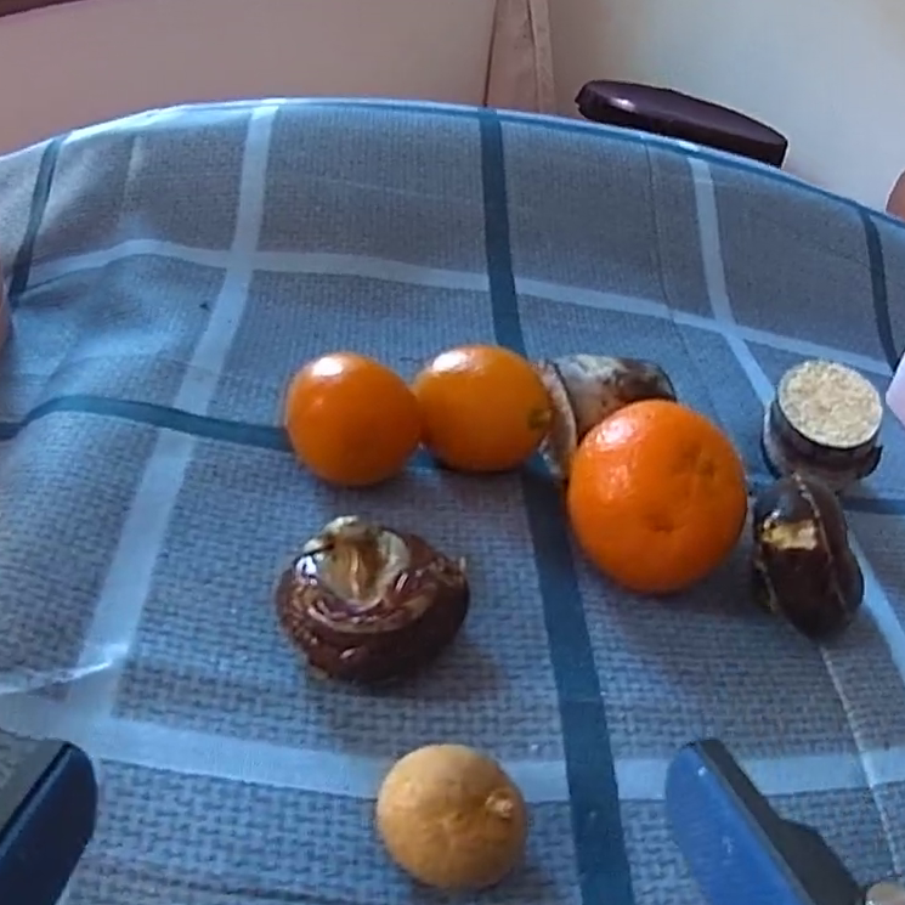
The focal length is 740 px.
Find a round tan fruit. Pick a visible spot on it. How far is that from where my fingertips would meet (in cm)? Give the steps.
Where the fingertips would meet: pixel (376, 736), depth ≈ 13.1 cm
Round tan fruit: pixel (450, 810), depth ≈ 11.8 cm
Ahead = object depth - fingertip depth = 11.8 - 13.1 = -1.3 cm
Right of the fingertips ≈ 1.2 cm
Down from the fingertips ≈ 1.0 cm
Distance = sqrt(ahead^2 + right^2 + down^2) = sqrt((-1.3)^2 + 1.2^2 + 1.0^2) = 2.0 cm
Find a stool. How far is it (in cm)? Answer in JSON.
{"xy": [666, 113], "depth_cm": 157.8}
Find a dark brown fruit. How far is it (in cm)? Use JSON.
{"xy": [808, 573], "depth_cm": 15.9}
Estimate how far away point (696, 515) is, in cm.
16.2
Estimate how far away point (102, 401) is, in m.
0.21
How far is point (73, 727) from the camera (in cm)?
13.9
